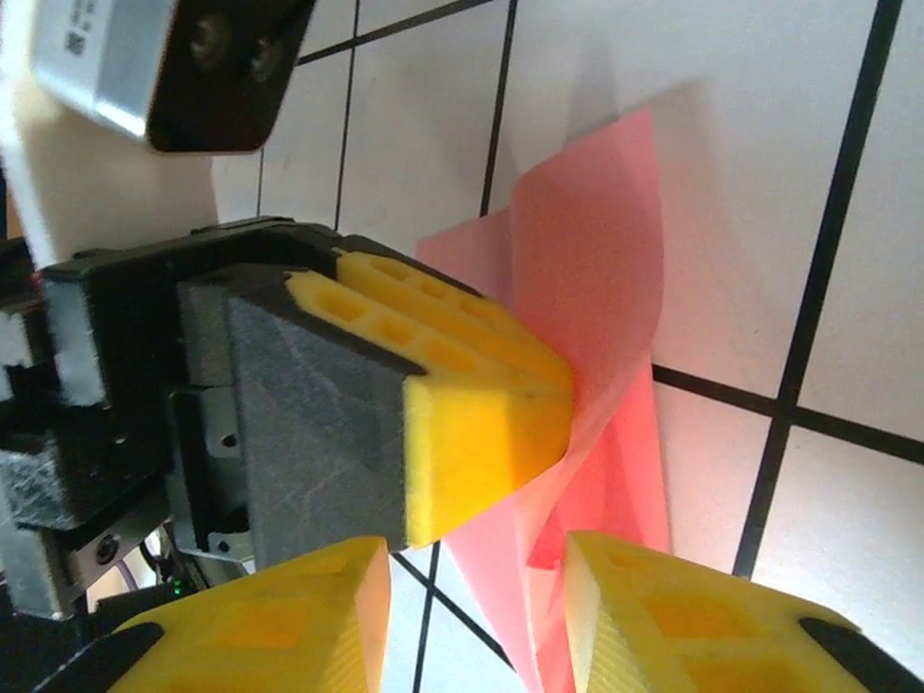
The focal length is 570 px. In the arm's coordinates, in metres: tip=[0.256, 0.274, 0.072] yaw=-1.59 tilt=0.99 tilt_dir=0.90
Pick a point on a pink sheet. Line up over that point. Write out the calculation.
Pink sheet: pixel (572, 259)
Where the gripper would land: (678, 507)
Error right in the picture ≈ -0.022 m
Error up in the picture ≈ 0.062 m
Picture right, in the arm's axes = (cos(yaw), sin(yaw)) = (cos(-1.59), sin(-1.59)) = (-0.019, -1.000)
Picture up, in the arm's axes = (-sin(yaw), cos(yaw)) = (1.000, -0.019)
Move = error right · picture right + error up · picture up = -0.022 · (-0.019, -1.000) + 0.062 · (1.000, -0.019) = (0.062, 0.021) m
Goal = tip + move = (0.256, 0.274) + (0.062, 0.021) = (0.318, 0.295) m
Length of the move = √(0.062² + 0.021²) = 0.065 m
Lined up before moving (within 0.02 m)? 0.065 ≥ 0.02, so no
